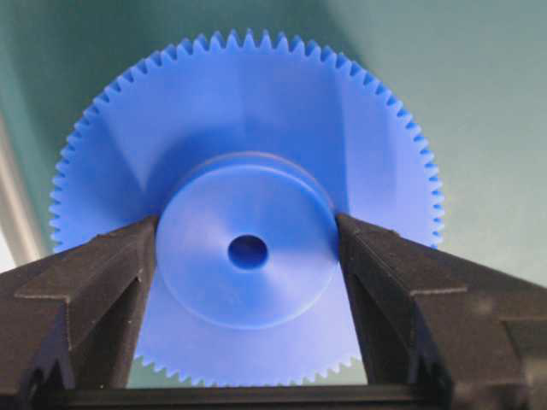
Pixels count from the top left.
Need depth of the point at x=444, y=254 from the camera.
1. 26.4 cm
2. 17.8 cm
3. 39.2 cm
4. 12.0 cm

4

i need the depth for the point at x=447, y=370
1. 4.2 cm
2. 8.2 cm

2

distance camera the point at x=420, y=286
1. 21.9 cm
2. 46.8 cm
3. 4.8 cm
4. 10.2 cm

4

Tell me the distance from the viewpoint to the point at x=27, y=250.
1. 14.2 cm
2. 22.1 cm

2

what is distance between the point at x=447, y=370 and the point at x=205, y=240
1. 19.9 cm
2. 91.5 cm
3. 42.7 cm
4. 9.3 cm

4

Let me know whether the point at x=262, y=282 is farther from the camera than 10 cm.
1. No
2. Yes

2

